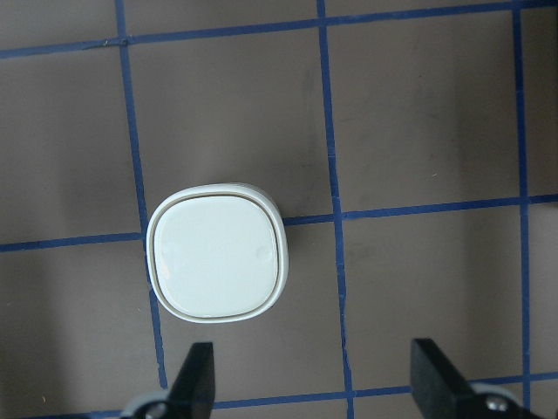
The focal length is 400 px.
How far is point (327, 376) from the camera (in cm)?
53.6
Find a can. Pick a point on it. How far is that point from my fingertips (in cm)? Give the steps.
Where the fingertips would meet: at (311, 358), depth ≈ 16.0 cm
Can: at (216, 253), depth ≈ 38.8 cm
Forward = object depth - fingertip depth = 38.8 - 16.0 = 22.8 cm
Right of the fingertips ≈ -7.6 cm
Down from the fingertips ≈ -1.5 cm
Total distance = √(forward² + right² + down²) = √(22.8² + (-7.6)² + (-1.5)²) = 24.1 cm
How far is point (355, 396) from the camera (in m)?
0.540
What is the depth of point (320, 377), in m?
0.536
